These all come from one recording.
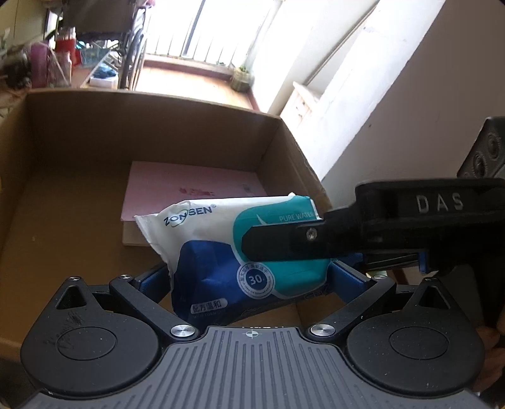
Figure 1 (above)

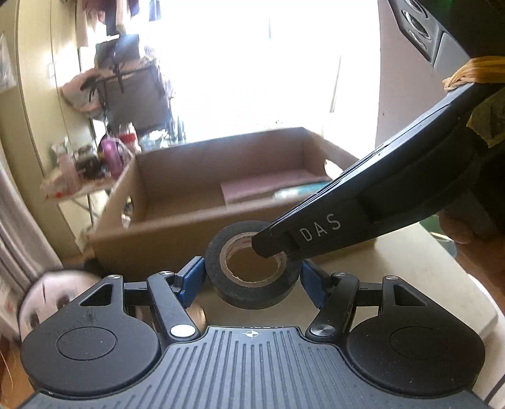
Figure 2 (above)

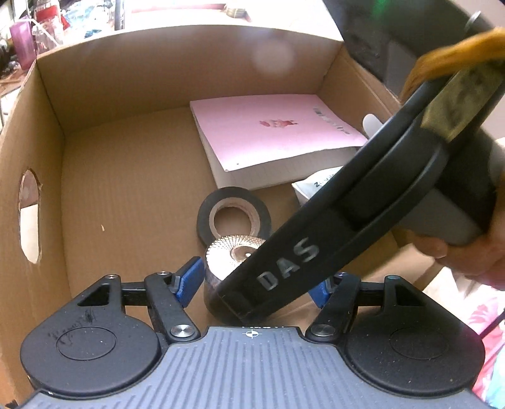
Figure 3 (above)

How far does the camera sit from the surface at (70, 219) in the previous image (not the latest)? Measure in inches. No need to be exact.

Approx. 40 inches.

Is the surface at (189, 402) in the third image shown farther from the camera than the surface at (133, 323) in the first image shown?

No.

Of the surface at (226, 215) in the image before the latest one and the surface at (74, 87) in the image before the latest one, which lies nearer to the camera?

The surface at (226, 215) in the image before the latest one.

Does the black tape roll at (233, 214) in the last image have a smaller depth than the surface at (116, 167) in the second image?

Yes.

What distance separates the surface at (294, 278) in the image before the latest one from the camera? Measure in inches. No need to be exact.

Approx. 5 inches.

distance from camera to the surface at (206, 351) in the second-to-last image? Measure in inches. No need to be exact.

Approx. 2 inches.

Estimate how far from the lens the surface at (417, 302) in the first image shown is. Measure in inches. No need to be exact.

Approx. 3 inches.

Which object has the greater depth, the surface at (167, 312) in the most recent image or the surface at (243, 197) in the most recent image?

The surface at (243, 197) in the most recent image.

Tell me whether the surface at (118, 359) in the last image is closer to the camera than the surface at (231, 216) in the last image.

Yes.

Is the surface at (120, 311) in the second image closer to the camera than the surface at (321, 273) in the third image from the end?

Yes.

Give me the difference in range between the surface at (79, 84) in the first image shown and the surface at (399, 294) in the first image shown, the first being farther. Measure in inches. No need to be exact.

Approx. 17 inches.

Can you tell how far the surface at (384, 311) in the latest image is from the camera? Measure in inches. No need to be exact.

Approx. 3 inches.

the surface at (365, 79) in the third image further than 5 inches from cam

Yes.

